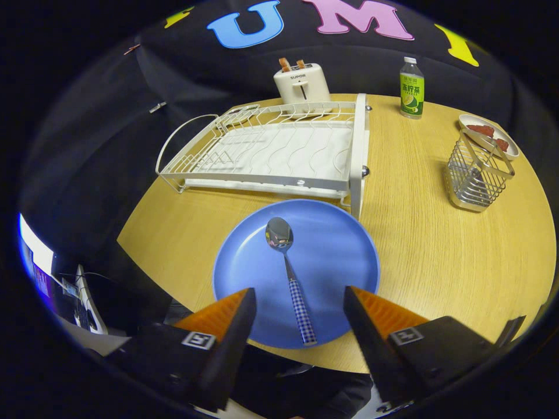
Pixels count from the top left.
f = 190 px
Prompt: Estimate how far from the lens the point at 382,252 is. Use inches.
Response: The depth is 7.8 inches.

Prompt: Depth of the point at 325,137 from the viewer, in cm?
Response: Estimated at 35.4 centimetres.

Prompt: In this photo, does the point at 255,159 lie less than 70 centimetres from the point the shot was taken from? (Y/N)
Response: Y.

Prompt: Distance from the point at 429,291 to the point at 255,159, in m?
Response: Just about 0.387 metres.

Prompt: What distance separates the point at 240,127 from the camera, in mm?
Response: Roughly 537 millimetres from the viewpoint.

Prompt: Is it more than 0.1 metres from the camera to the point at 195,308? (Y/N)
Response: Y.

